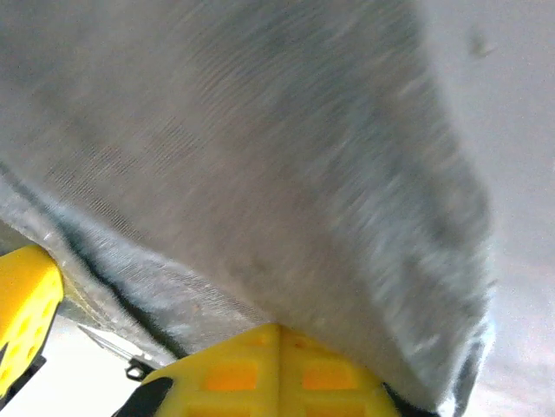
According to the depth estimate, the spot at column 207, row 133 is 79 mm from the camera.
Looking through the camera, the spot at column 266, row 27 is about 61 mm away.
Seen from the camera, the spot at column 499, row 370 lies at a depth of 92 mm.
